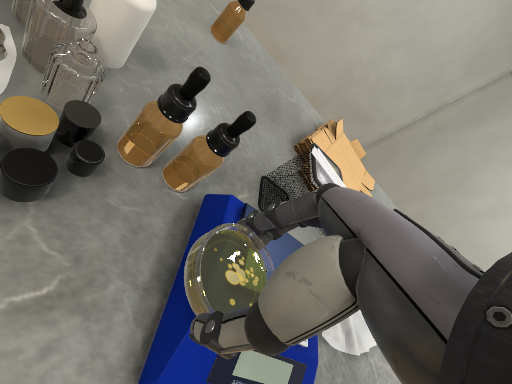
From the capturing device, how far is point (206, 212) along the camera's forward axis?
0.242m

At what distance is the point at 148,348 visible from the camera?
0.594ft

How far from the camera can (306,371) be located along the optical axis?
23.2 centimetres

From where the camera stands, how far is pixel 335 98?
8.902ft

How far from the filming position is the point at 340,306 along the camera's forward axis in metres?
0.074

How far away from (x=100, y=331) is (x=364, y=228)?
18.0 centimetres

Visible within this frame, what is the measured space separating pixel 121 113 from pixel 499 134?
283.8 centimetres

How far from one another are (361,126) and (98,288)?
3.162 m

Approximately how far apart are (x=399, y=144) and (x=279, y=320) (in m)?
3.152

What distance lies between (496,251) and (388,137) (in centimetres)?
162.9

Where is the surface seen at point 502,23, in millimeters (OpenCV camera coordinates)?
(2016, -1378, 2057)

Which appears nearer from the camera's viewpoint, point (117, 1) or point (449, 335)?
point (449, 335)

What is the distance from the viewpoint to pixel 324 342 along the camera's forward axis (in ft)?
1.069

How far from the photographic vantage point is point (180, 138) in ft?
0.939

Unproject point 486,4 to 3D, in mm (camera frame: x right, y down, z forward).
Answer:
(1818, -1479, 1984)

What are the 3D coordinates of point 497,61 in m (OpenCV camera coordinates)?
(2.169, -1.172, 2.259)

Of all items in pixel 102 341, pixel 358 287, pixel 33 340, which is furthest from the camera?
pixel 102 341

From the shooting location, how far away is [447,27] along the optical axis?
212.5 centimetres

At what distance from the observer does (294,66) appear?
2525 mm

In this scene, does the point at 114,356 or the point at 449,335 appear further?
the point at 114,356

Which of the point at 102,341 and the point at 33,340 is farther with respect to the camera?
the point at 102,341

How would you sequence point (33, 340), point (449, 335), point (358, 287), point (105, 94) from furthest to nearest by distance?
point (105, 94) > point (33, 340) > point (358, 287) > point (449, 335)

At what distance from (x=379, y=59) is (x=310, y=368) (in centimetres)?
279.8
